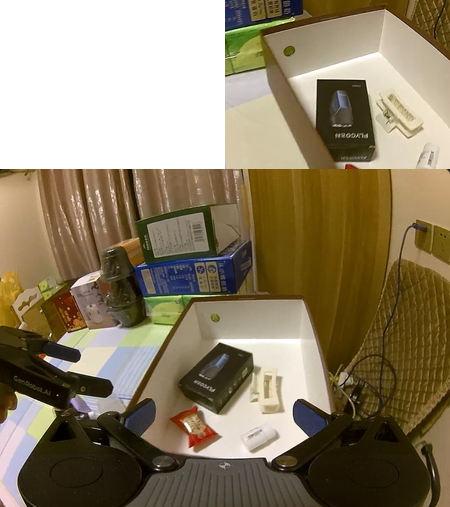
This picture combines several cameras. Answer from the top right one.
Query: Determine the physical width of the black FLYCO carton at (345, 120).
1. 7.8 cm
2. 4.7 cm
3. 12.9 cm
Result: 1. 7.8 cm
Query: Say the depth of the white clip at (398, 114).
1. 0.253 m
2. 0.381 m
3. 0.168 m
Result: 2. 0.381 m
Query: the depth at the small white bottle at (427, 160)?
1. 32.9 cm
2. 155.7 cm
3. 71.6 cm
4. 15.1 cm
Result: 1. 32.9 cm
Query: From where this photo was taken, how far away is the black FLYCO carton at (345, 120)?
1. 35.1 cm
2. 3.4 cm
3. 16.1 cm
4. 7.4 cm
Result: 1. 35.1 cm
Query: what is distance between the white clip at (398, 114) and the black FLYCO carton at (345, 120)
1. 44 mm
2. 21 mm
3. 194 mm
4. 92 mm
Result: 4. 92 mm
